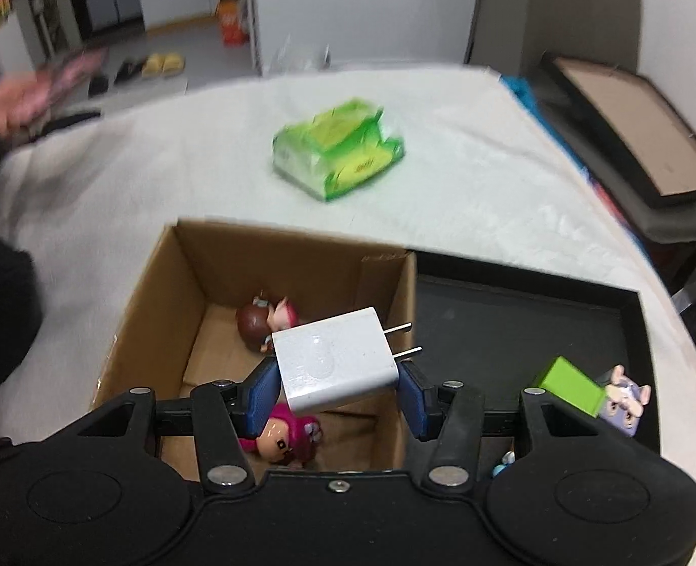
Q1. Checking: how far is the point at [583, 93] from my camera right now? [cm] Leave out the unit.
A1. 48.1

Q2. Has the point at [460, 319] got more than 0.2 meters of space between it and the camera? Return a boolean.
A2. True

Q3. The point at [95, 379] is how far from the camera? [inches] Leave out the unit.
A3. 10.1

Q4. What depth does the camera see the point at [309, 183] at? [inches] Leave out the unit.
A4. 15.0

